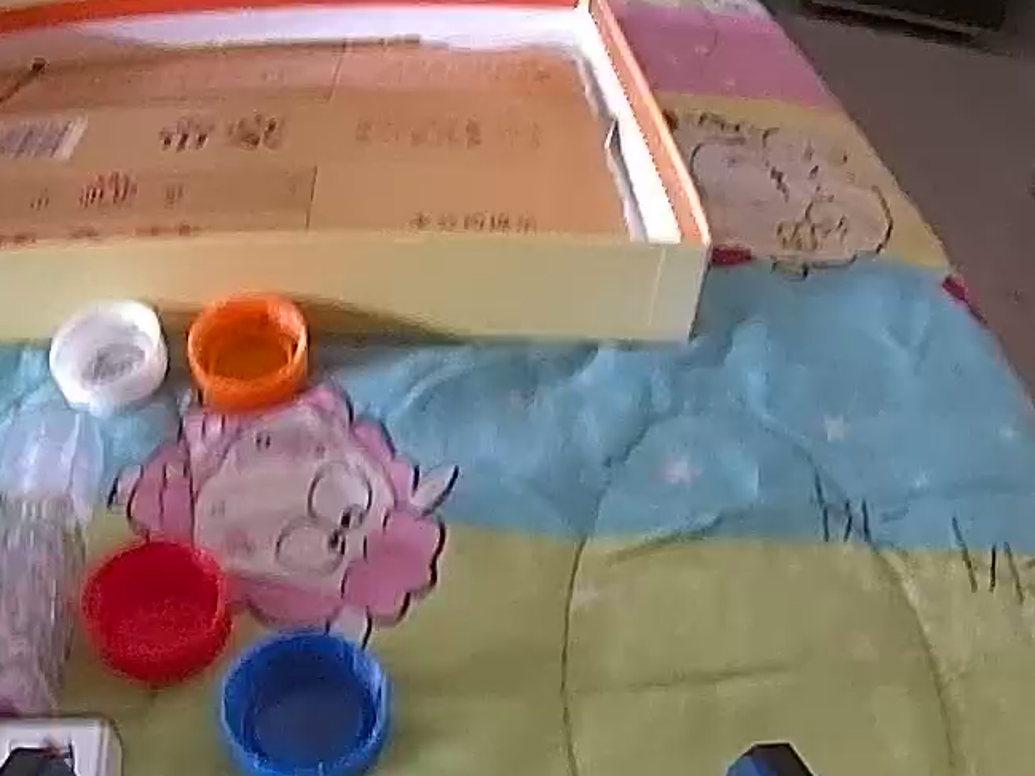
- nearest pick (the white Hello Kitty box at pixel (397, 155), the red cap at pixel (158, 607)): The red cap
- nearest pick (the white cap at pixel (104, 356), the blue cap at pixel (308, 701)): The blue cap
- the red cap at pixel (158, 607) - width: 3.1 cm
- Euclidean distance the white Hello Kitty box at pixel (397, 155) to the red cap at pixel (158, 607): 19.8 cm
